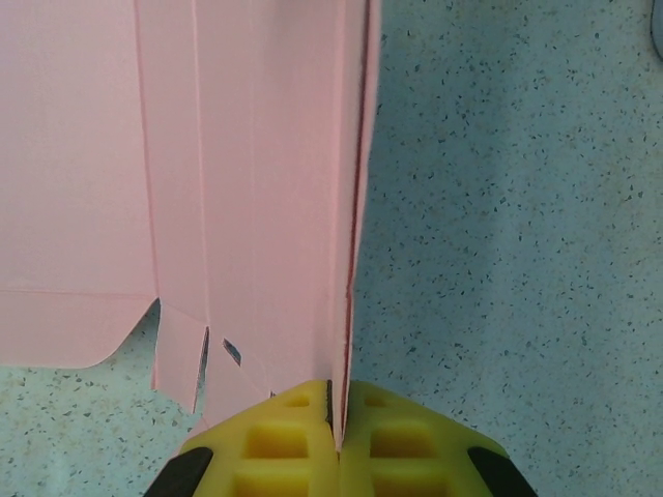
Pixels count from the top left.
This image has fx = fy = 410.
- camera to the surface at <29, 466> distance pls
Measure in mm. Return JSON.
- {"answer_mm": 224}
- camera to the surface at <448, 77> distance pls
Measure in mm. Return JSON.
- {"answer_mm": 243}
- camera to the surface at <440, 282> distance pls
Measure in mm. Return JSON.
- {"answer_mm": 258}
